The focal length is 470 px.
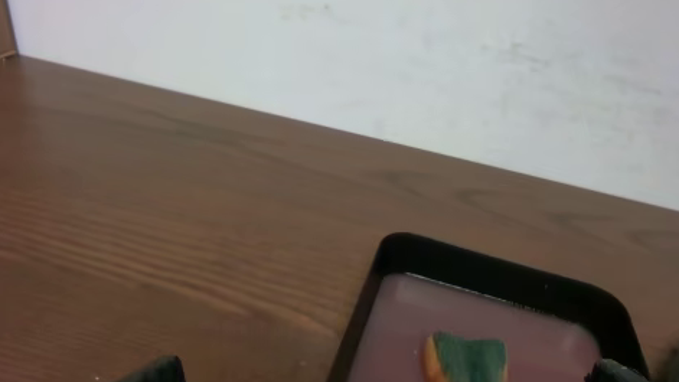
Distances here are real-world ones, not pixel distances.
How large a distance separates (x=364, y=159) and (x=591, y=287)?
302mm

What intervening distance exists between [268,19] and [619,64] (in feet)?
1.361

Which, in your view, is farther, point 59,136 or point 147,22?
point 147,22

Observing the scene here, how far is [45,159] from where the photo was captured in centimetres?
46.3

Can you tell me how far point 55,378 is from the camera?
0.872 ft

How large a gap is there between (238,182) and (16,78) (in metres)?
0.347

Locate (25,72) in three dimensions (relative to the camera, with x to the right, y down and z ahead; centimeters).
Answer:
(-38.8, -14.6, 63.1)

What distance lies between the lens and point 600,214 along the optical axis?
1.749 feet

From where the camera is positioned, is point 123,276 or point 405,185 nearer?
point 123,276

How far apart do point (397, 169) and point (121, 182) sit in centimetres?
28.6

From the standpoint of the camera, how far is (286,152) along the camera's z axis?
55.0cm

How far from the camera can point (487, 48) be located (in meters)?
0.541

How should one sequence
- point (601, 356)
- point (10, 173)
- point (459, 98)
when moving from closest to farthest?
1. point (601, 356)
2. point (10, 173)
3. point (459, 98)

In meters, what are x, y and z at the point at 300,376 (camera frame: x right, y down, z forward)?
(-0.023, 0.114, 0.284)

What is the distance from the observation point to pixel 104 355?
0.926 feet

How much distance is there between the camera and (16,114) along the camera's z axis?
20.92 inches

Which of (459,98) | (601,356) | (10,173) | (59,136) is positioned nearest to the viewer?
(601,356)

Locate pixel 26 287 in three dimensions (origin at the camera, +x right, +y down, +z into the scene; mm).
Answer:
(-202, 63, 321)

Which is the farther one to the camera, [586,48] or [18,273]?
[586,48]

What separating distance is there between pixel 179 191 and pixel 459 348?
0.292m

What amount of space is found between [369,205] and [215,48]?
0.988 feet

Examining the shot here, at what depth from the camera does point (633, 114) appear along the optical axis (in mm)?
537

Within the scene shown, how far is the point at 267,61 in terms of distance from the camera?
60.7cm
